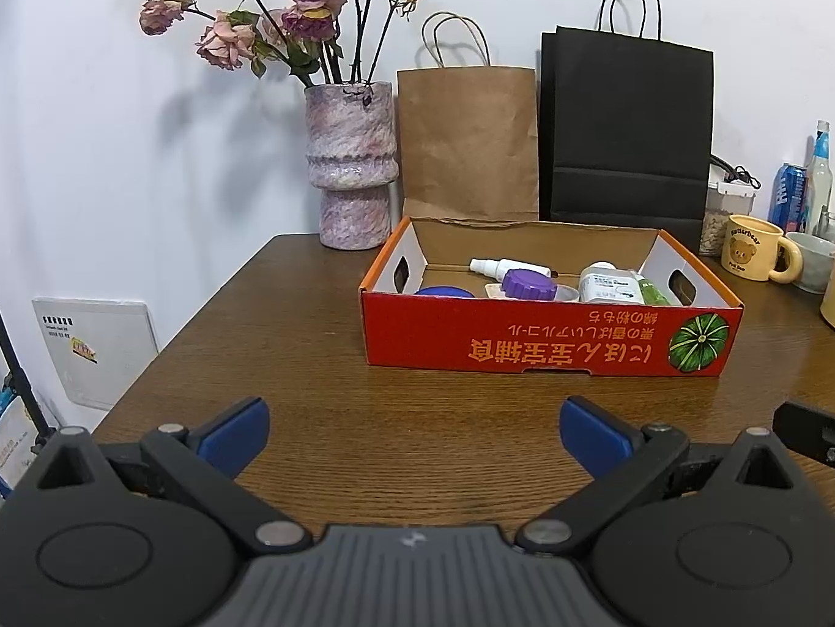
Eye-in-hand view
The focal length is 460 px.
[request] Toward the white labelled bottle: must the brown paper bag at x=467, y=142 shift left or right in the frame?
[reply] right
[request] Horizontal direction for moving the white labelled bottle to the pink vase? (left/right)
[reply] left
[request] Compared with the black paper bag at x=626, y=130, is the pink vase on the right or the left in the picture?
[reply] left
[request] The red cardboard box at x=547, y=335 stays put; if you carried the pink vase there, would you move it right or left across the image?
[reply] right
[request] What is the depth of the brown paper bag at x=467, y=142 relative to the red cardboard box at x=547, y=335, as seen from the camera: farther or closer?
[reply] farther
